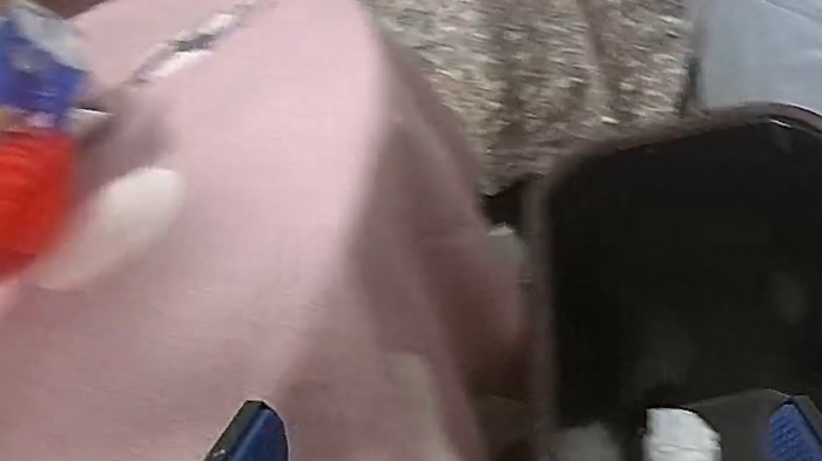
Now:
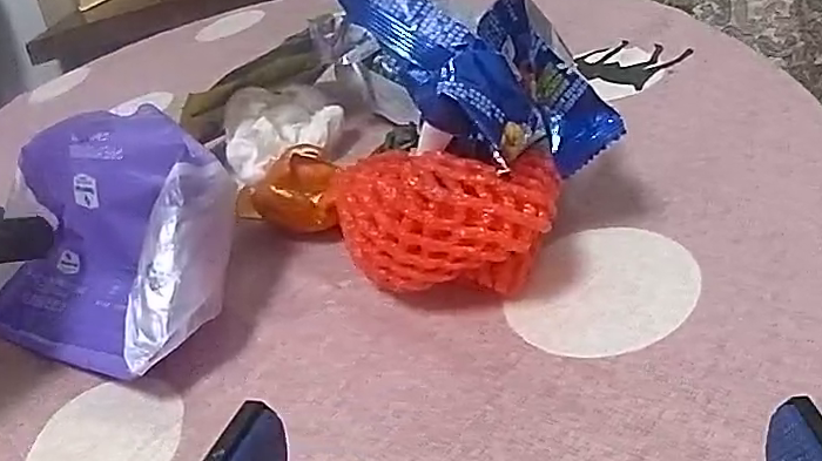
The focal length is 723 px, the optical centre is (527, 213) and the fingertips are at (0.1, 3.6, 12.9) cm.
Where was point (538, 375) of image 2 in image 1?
[40, 311]
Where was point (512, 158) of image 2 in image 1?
out of view
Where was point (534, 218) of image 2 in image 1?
[9, 177]
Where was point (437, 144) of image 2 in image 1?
out of view
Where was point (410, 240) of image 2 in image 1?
out of view
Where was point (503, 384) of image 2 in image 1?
[34, 326]
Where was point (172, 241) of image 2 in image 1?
out of view
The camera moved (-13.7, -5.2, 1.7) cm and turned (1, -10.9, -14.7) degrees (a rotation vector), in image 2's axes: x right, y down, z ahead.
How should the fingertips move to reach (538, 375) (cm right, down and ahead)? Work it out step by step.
Same point in image 1: (40, 311)
Lens distortion: too large to triangulate
Depth ≈ 22.4 cm
Right of the camera = (x - centre x) · depth / focal length = (538 - 527) · 22.4 / 723 = 0.3 cm
Down from the camera = (y - centre y) · depth / focal length = (375 - 213) · 22.4 / 723 = 5.0 cm
Offset = (right, down, depth) - fingertips = (0.3, 5.0, 22.4) - (0.1, 3.6, 12.9) = (0.2, 1.4, 9.5) cm
Would closing now pinch that exact spot? no
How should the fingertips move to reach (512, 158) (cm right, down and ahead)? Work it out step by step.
Same point in image 1: out of view, so can't triangulate
Depth ≈ 22.9 cm
Right of the camera = (x - centre x) · depth / focal length = (512 - 527) · 22.9 / 723 = -0.5 cm
Down from the camera = (y - centre y) · depth / focal length = (158 - 213) · 22.9 / 723 = -1.7 cm
Offset = (right, down, depth) - fingertips = (-0.5, -1.7, 22.9) - (0.1, 3.6, 12.9) = (-0.6, -5.3, 10.0) cm
Would closing now pinch that exact spot? no
